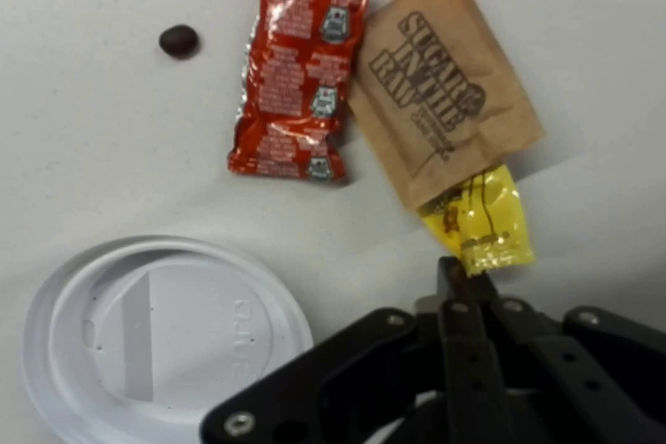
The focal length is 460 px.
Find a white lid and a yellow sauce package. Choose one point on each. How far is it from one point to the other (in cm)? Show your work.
White lid: at (165, 319), depth ≈ 16.7 cm
Yellow sauce package: at (472, 216), depth ≈ 15.1 cm
Difference in the image plane ≈ 11.4 cm
Depth difference = 16.7 - 15.1 = 1.6 cm
Straight-line distance = √(difference in the image plane² + depth difference²) = √(11.4² + 1.6²) = 11.5 cm
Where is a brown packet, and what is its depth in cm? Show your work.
Pixel: (439, 102)
Edges: (361, 129), (502, 50)
Size in the image = √((502 - 361)² + (129 - 50)²) = 162 px
Real size ≈ 4.9 cm
Depth = focal length × real size / size in the image = 460 × 4.9 / 162 = 13.9 cm
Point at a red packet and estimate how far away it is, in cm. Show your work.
Pixel: (310, 30)
Edges: (246, 79), (347, 92)
Size in the image = √((347 - 246)² + (92 - 79)²) = 102 px
Real size ≈ 3.1 cm
Depth = focal length × real size / size in the image = 460 × 3.1 / 102 = 14.0 cm
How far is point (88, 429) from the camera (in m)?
0.163
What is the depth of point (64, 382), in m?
0.159
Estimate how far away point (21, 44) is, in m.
0.141
